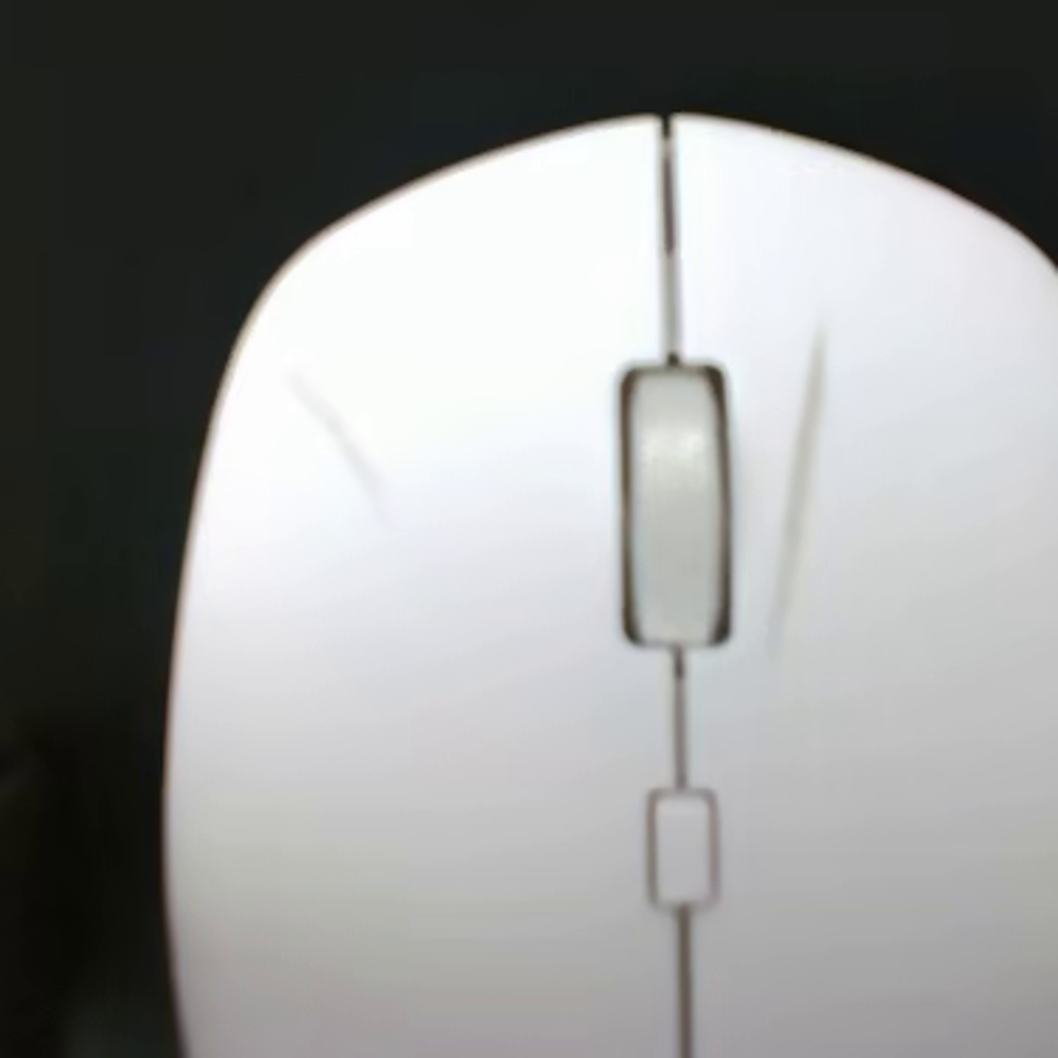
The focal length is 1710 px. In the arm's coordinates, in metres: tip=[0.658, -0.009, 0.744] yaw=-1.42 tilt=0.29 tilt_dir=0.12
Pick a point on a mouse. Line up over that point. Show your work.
Mouse: at (676, 640)
Where the gripper would land: (632, 811)
Error right in the image ~ 0.002 m
Error up in the image ~ 0.017 m
Image right, in the arm's axes = (cos(yaw), sin(yaw)) = (cos(-1.42), sin(-1.42)) = (0.150, -0.989)
Image up, in the arm's axes = (-sin(yaw), cos(yaw)) = (0.989, 0.150)
Move = error right * image right + error up * image up = 0.002 * (0.150, -0.989) + 0.017 * (0.989, 0.150) = (0.017, 0.001) m
Target = tip + move = (0.658, -0.009) + (0.017, 0.001) = (0.675, -0.008) m
Length of the move = sqrt(0.017**2 + 0.001**2) = 0.017 m
Lined up before moving (within 0.02 m)? 0.017 < 0.02, so yes
